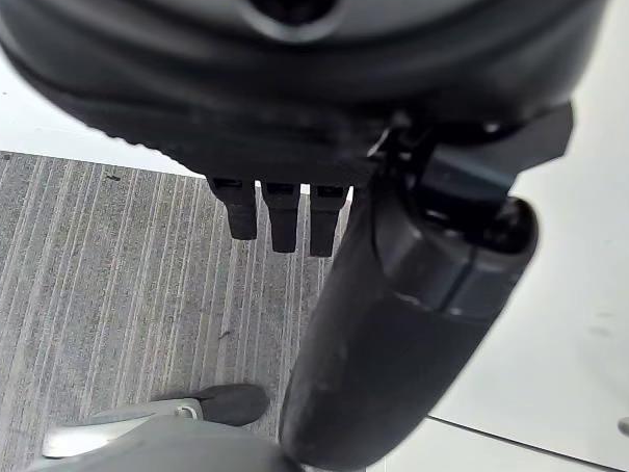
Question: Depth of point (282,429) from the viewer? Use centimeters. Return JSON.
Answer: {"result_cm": 7.8}

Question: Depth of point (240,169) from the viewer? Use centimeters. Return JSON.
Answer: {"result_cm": 8.5}

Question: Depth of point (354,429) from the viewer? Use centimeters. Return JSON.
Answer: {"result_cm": 6.6}

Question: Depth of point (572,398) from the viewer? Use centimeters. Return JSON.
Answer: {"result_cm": 18.5}

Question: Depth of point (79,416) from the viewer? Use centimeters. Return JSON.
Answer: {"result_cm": 54.5}

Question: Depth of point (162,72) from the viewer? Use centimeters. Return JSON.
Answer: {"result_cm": 5.0}

